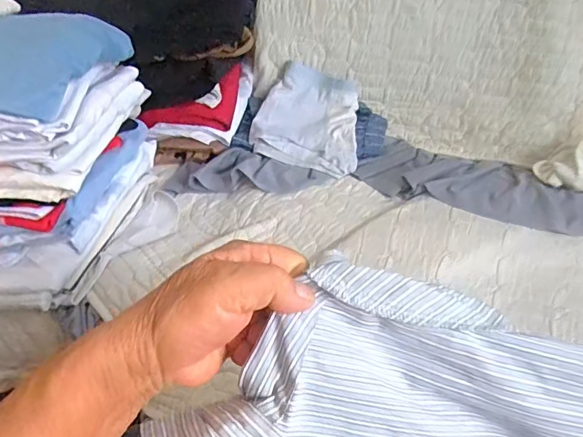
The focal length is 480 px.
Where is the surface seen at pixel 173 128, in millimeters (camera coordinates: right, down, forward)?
(-205, -155, 833)

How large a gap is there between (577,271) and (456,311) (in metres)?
0.457

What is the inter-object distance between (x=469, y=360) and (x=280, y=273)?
118 millimetres

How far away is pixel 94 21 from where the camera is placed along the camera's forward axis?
65.4cm

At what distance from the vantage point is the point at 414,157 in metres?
0.819

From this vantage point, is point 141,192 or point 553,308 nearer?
point 553,308

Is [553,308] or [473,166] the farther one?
[473,166]

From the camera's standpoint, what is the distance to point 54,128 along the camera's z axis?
549mm

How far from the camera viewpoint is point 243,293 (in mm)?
234

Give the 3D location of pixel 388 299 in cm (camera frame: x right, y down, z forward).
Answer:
(5.2, 4.4, 26.1)

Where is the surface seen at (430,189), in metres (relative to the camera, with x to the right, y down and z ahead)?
(0.210, -0.044, 0.728)

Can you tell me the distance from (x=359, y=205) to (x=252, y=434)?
51.6 centimetres

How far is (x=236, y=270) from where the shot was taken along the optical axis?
23.7cm

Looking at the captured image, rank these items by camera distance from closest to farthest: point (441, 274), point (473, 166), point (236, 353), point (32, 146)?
1. point (236, 353)
2. point (32, 146)
3. point (441, 274)
4. point (473, 166)

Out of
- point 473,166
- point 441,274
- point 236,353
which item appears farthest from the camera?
point 473,166

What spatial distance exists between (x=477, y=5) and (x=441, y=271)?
1.545 ft

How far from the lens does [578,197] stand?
0.694 m

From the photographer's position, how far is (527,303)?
0.596 meters

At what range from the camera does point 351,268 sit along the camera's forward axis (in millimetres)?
262

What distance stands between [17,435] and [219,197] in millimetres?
576

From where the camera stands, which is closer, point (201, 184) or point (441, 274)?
point (441, 274)

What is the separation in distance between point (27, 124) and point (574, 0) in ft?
2.706

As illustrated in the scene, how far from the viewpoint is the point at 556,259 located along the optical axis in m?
0.638
